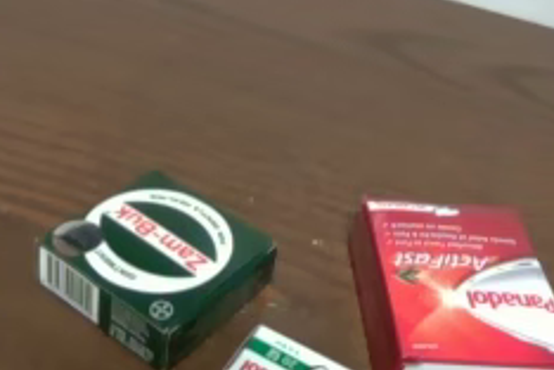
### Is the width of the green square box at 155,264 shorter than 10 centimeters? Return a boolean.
true

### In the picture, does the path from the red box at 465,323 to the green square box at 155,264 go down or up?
up

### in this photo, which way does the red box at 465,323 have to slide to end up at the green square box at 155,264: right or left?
left

